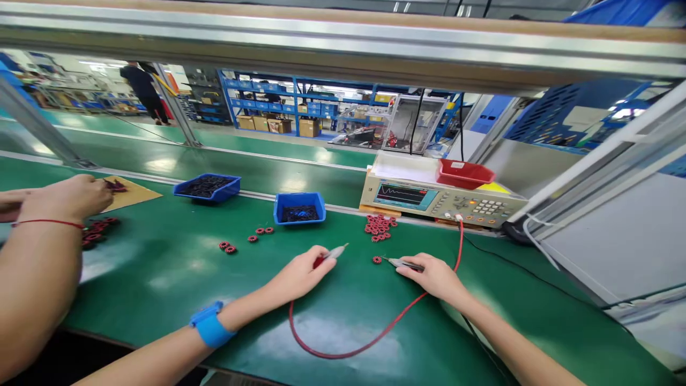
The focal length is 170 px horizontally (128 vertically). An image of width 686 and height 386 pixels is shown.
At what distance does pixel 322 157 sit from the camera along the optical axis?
5279mm

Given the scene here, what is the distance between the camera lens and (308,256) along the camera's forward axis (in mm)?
289

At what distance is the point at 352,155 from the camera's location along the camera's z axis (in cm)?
136.4

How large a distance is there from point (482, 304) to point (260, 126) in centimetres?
577.2

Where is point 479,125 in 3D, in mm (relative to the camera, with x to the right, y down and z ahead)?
(697, -496, 881)

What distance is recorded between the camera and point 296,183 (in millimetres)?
1933

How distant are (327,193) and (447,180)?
1.345m

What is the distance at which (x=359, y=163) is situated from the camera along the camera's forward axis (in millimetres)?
1472

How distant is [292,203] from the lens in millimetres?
504

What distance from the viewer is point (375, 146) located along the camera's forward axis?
1.614m

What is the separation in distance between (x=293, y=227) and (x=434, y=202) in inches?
15.50

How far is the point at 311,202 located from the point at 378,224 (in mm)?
220

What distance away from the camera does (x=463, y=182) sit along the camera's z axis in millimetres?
440

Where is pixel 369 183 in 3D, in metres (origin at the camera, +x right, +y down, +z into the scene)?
(0.065, -0.050, 0.467)

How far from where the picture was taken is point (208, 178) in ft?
1.726

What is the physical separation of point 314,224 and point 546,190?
1.929 feet

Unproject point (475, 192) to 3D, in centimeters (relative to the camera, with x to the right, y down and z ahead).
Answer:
(33.0, -1.2, 42.8)

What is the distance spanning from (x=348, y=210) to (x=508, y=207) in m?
0.421
